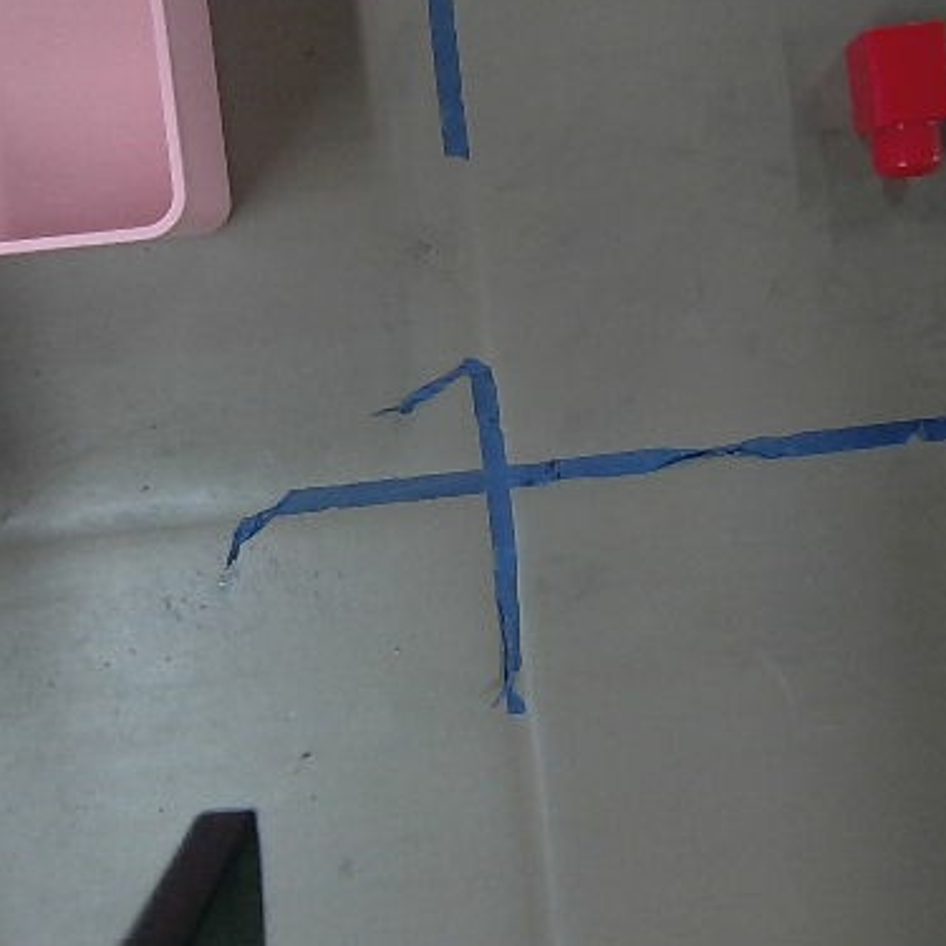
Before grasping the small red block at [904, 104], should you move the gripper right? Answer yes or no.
Yes
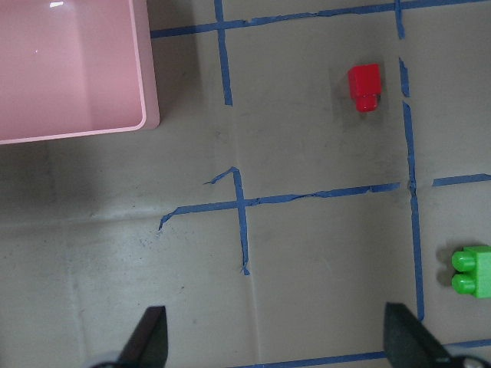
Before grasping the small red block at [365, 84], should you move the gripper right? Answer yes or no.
Yes
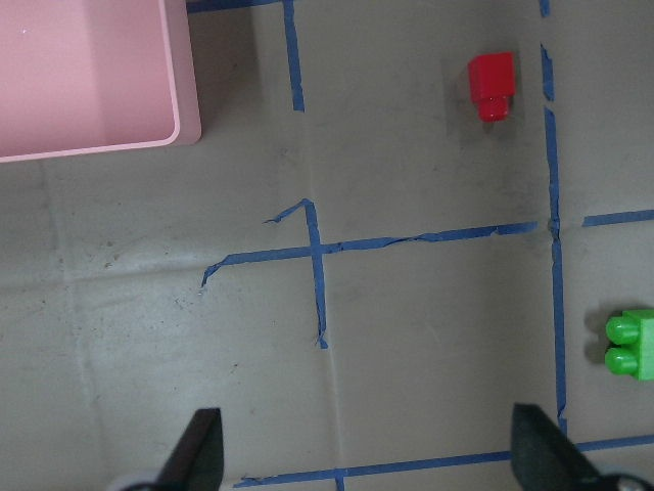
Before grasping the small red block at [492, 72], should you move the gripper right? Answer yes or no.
Yes
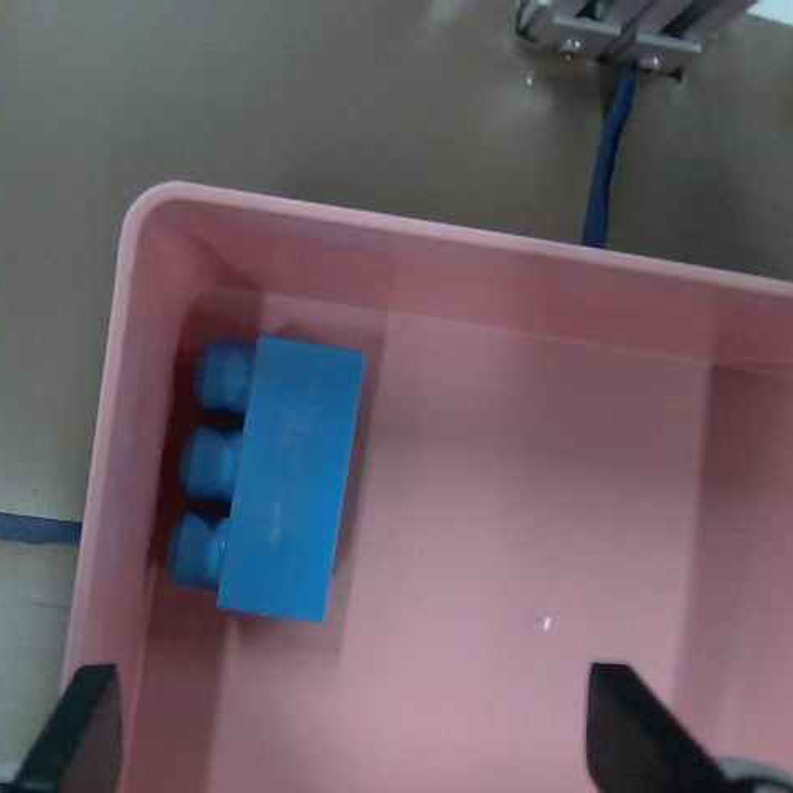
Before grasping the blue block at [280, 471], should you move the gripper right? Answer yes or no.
No
